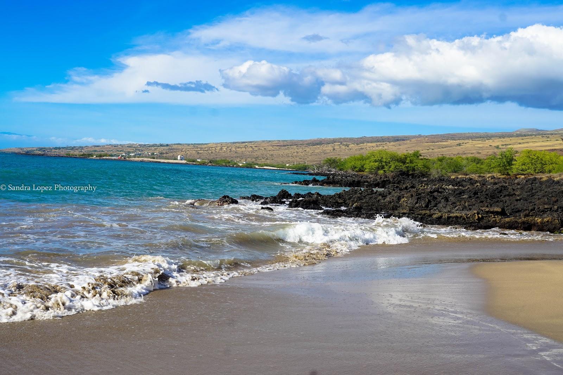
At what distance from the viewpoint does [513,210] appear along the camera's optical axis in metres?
23.2

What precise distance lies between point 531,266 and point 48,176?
154 feet

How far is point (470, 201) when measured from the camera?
26375 millimetres

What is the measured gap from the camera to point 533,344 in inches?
227

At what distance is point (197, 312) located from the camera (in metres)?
6.88

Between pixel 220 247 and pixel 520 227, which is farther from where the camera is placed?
pixel 520 227

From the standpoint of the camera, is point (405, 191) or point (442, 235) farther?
point (405, 191)

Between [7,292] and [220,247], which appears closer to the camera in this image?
[7,292]

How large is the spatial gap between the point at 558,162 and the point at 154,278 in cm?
7956

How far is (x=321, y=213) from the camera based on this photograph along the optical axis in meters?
24.8

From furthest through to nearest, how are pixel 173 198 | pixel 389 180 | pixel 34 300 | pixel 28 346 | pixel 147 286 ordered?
pixel 389 180 > pixel 173 198 > pixel 147 286 > pixel 34 300 > pixel 28 346

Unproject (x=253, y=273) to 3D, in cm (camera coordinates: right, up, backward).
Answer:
(-66, -204, -1021)

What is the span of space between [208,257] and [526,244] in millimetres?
12171

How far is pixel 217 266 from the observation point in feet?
34.7

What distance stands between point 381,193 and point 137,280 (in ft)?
87.5

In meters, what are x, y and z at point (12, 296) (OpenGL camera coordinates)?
(-4.29, -1.74, -6.93)

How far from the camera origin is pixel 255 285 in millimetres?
8953

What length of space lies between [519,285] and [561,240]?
33.9ft

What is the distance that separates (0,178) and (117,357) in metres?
42.8

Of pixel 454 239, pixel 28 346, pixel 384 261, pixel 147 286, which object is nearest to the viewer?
pixel 28 346

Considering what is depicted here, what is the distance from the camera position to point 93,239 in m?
12.6

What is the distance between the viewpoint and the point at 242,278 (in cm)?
969

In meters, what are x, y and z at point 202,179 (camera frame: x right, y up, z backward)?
(-10.81, 1.06, -59.66)
